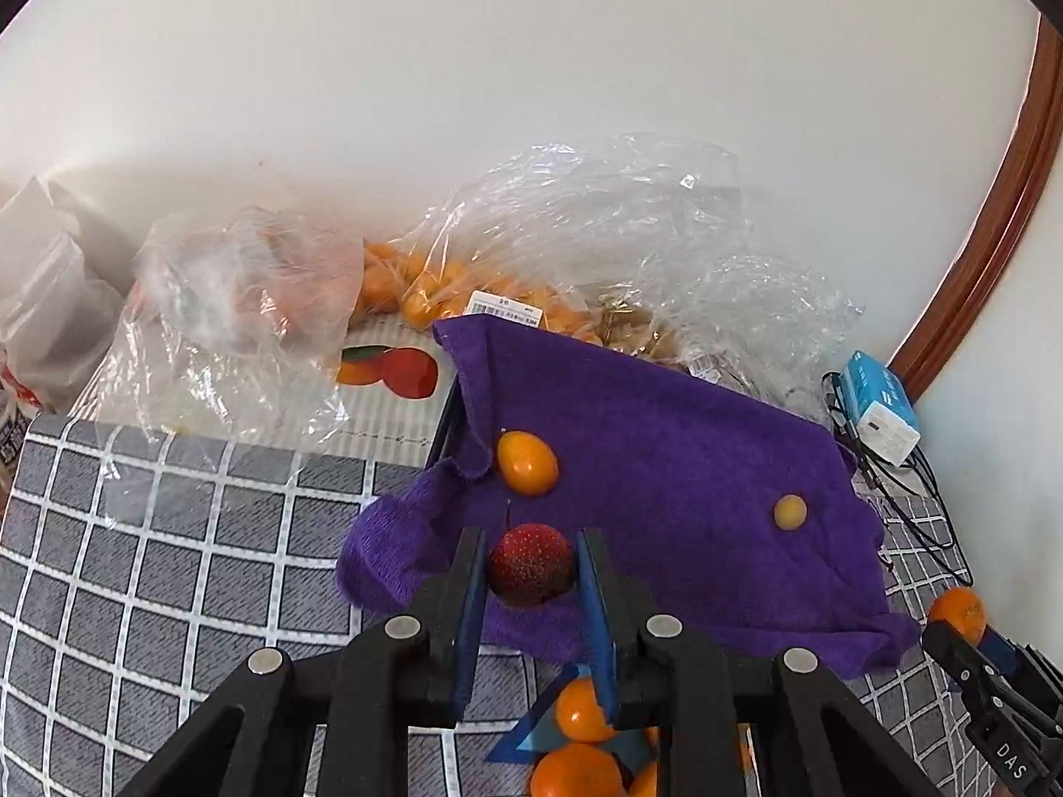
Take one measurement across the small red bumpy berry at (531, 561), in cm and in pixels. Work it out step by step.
Actual size ≈ 2.1 cm
Edges: (531, 523), (531, 606)
Size in pixels = 606 - 523 = 83 px
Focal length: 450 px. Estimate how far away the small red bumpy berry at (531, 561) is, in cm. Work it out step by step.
Depth = focal length * actual size / size in pixels = 450 * 2.1 / 83 = 11.4 cm
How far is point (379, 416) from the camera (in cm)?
28.3
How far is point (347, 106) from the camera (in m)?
0.292
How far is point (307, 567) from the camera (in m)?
0.199
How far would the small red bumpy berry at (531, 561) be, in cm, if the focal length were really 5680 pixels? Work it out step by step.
Depth = focal length * actual size / size in pixels = 5680 * 2.1 / 83 = 143.7 cm
